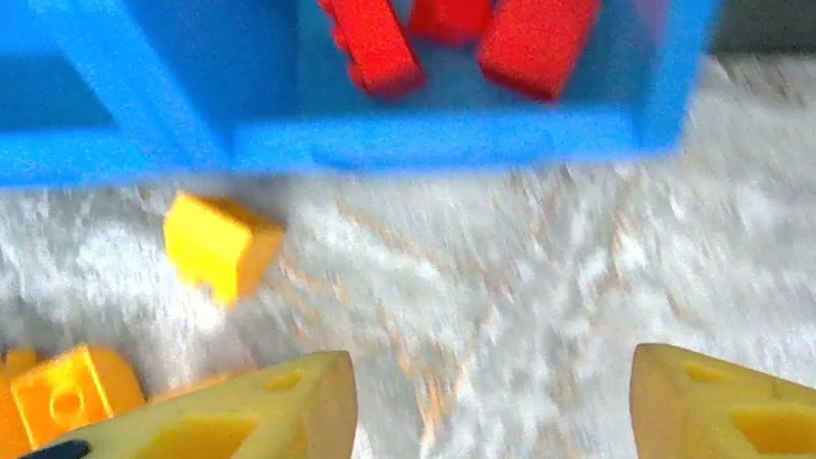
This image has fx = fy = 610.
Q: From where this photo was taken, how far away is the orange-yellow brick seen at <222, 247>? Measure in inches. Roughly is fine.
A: 8 in.
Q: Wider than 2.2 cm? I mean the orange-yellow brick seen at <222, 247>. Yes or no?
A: Yes.
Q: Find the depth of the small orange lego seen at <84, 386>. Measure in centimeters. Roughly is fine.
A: 22 cm.
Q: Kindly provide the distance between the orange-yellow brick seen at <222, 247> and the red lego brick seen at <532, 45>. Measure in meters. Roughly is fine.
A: 0.13 m.
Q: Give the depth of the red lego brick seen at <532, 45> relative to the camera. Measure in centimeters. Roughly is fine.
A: 21 cm.
